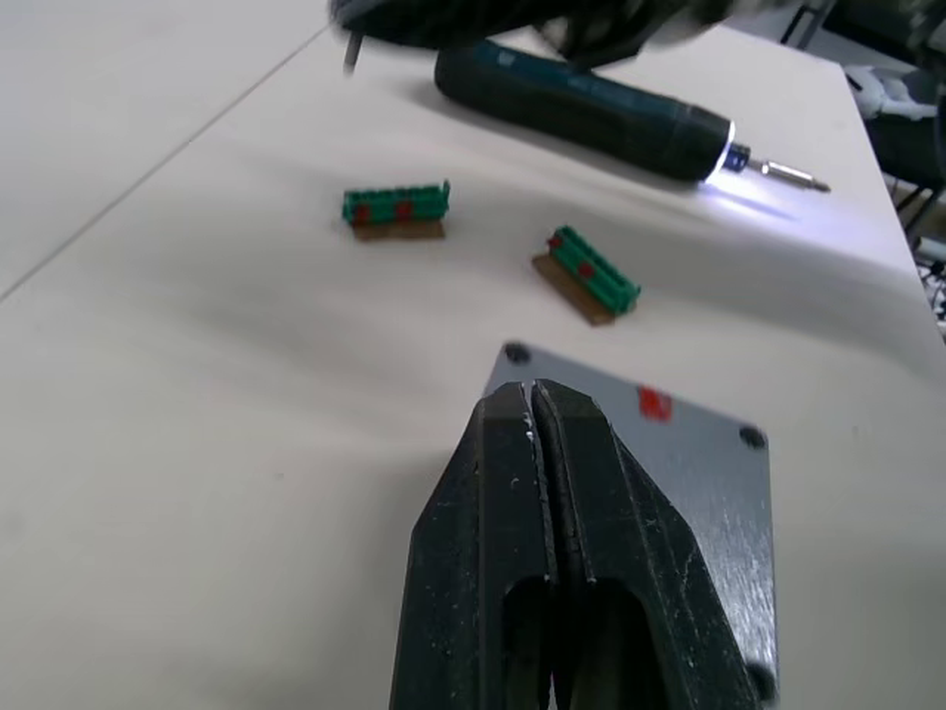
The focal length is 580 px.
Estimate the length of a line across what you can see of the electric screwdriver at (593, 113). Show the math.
Actual size ≈ 24.0 cm
Opposite edges: (437, 63), (828, 188)
Size in pixels = sqrt((828 - 437)^2 + (188 - 63)^2) = 410 px
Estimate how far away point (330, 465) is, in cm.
16.9
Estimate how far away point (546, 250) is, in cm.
26.3
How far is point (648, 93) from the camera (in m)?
0.30
